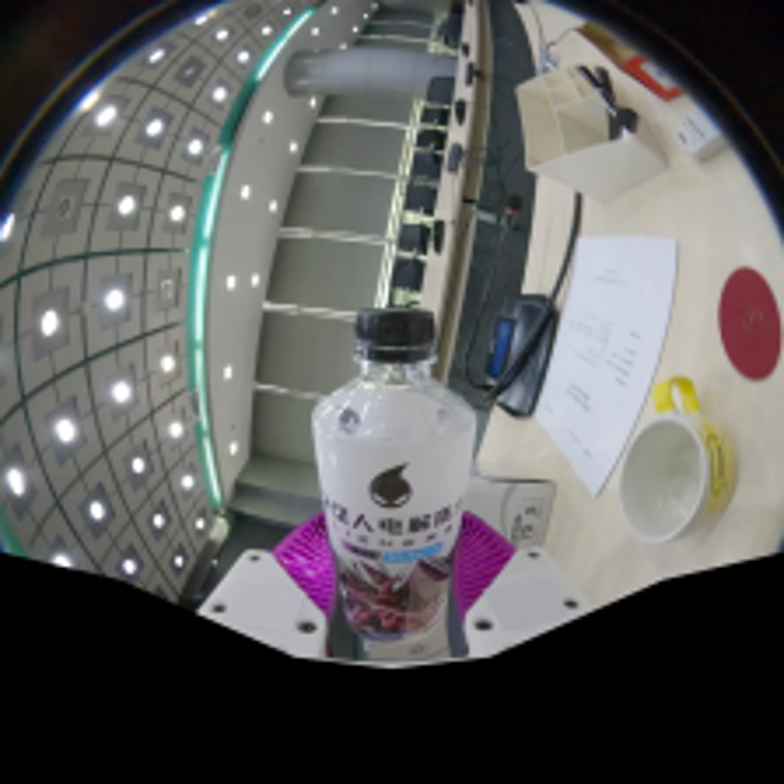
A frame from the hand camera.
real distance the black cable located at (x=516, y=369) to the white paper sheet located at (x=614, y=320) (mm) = 211
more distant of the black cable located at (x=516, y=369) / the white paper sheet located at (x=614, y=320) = black cable
